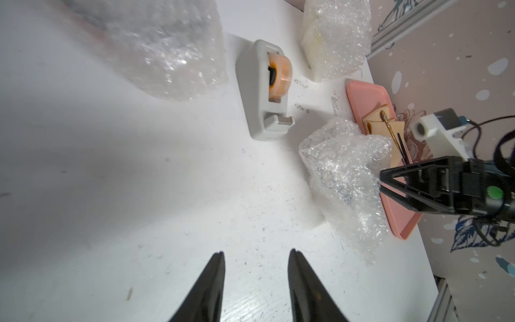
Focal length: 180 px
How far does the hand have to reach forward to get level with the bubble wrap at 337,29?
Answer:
Approx. 315 mm.
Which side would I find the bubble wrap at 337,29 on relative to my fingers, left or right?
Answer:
Looks like right.
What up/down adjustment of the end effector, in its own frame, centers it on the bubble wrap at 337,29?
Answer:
Shift 133 mm up.
